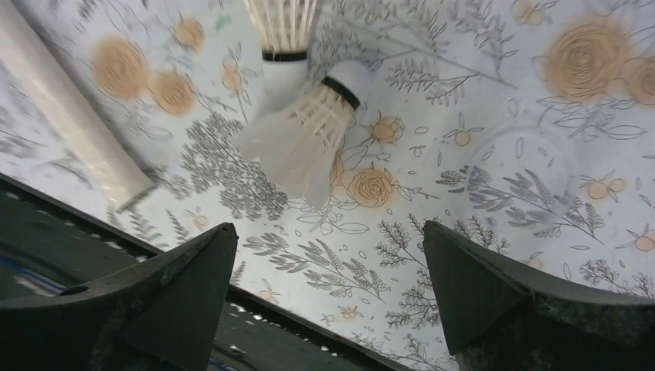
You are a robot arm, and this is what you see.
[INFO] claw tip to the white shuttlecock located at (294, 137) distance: 5.7 centimeters
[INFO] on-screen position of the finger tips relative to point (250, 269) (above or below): above
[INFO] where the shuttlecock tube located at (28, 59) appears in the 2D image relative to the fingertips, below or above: above
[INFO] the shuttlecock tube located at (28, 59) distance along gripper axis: 11.3 centimeters
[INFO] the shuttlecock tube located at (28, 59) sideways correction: 18.9 centimeters to the left
